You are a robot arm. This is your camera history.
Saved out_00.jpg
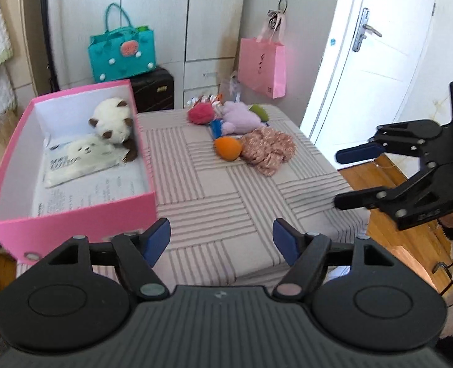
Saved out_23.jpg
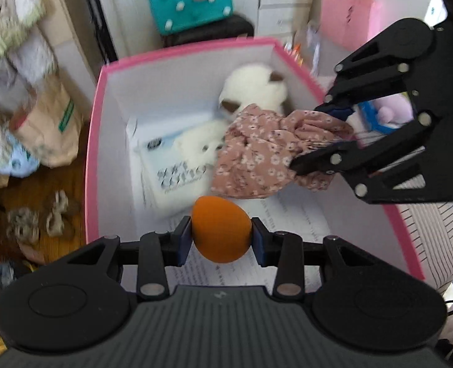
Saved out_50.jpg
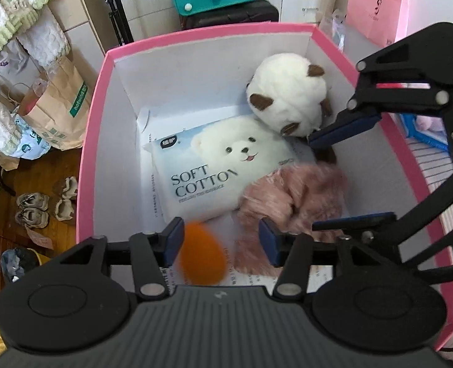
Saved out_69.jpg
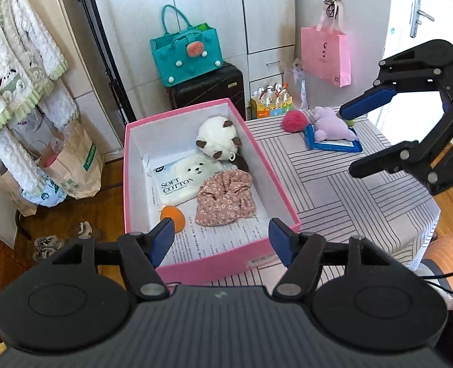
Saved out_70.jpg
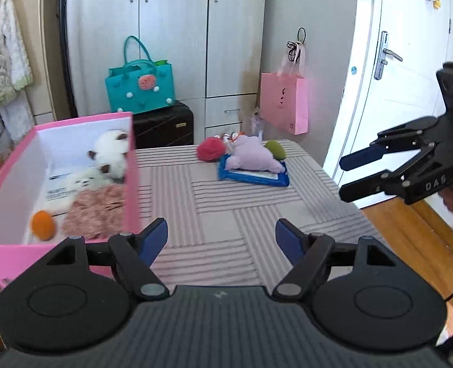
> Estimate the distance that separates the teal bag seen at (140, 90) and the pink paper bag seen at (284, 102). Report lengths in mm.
about 654 mm
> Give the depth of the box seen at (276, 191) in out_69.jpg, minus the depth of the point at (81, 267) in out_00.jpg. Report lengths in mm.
242 mm
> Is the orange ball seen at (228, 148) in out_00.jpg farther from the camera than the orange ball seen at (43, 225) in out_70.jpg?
yes
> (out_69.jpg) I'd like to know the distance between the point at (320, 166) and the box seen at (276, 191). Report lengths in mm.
about 188 mm
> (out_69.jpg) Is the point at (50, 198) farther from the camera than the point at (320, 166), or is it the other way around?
the point at (50, 198)
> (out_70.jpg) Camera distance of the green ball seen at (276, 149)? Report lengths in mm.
about 466 mm
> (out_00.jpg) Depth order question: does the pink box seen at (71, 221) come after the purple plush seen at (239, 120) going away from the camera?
no
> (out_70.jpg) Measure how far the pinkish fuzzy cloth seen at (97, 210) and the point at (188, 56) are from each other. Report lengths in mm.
about 1031 mm
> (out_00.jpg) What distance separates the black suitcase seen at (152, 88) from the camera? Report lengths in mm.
about 953 mm
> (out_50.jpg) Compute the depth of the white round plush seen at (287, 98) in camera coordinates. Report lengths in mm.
about 187 mm
